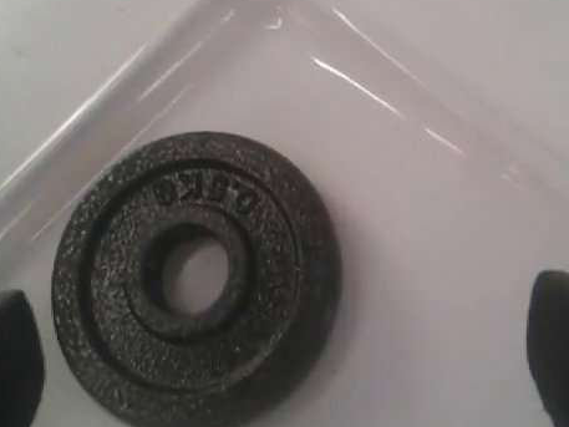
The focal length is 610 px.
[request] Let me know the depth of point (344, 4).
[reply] 22.2 centimeters
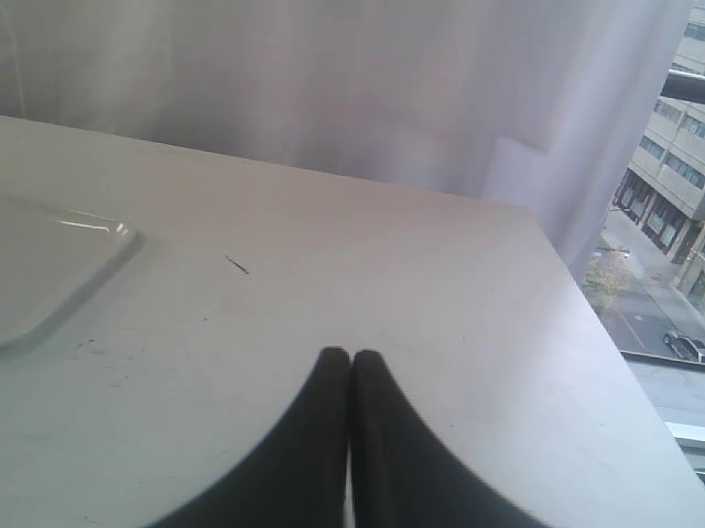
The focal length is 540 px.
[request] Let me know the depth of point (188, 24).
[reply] 71.5 centimeters
